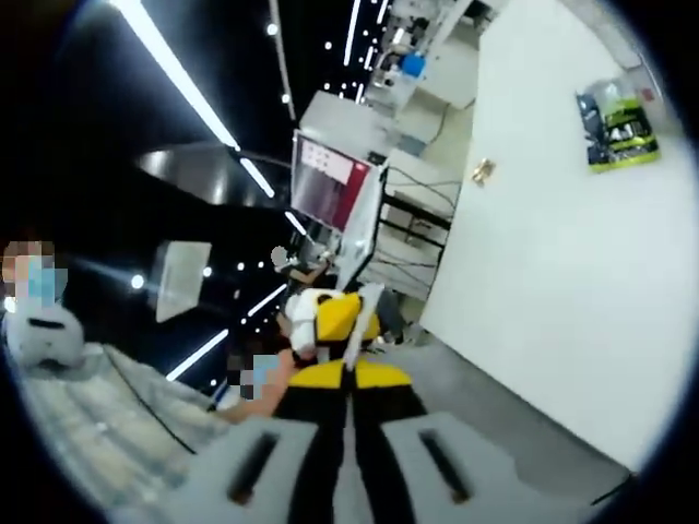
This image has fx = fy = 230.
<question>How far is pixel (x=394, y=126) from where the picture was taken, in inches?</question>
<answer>Depth: 126.0 in.</answer>
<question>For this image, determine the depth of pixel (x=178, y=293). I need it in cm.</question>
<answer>I'd say 208.9 cm.</answer>
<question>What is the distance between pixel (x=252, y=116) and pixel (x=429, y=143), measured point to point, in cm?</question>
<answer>It comes to 289.2 cm.</answer>
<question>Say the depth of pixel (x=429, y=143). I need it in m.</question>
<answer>Its depth is about 3.279 m.</answer>
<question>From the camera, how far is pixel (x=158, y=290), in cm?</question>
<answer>I'd say 174.0 cm.</answer>
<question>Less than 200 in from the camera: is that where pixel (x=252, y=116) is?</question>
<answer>yes</answer>
